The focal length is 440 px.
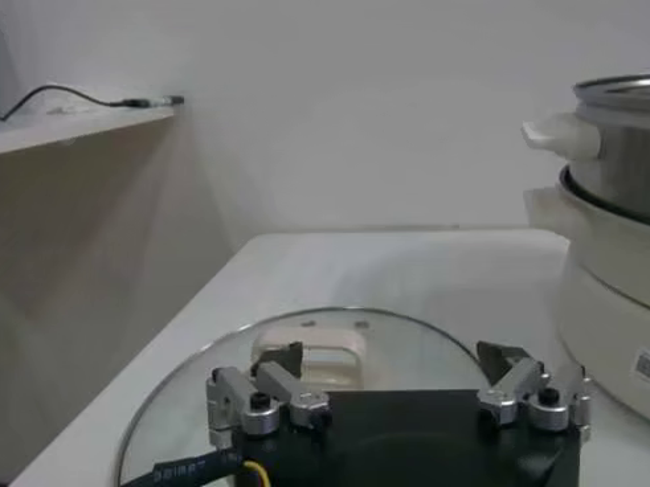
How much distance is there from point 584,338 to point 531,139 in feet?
0.523

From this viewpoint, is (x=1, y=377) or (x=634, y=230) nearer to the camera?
(x=634, y=230)

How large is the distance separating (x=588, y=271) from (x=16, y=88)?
0.852m

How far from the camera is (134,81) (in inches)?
27.15

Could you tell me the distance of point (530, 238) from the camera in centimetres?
59.4

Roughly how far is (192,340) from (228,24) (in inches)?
17.28

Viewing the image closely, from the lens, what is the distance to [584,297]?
0.312 m

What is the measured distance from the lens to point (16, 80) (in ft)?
2.404

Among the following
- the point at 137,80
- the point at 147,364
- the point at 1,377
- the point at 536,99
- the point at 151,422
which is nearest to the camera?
the point at 151,422

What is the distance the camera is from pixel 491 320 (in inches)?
16.76

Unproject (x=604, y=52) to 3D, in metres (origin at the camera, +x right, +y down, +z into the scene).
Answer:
(0.359, -0.246, 0.524)

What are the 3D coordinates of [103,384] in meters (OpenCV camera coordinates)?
(-0.462, 0.297, 0.956)

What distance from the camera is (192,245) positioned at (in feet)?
2.548

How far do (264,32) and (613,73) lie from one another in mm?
473

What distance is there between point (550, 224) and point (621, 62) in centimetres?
37.2

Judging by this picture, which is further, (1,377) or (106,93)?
(1,377)

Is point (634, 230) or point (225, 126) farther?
point (225, 126)

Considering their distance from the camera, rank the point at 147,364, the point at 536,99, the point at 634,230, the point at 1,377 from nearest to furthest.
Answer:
the point at 634,230
the point at 147,364
the point at 536,99
the point at 1,377

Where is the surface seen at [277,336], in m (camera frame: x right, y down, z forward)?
(-0.034, 0.069, 0.326)

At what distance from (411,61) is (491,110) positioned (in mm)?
130

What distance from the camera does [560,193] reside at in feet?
1.062

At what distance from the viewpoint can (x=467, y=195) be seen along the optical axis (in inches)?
25.06

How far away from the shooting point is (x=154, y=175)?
2.430 ft
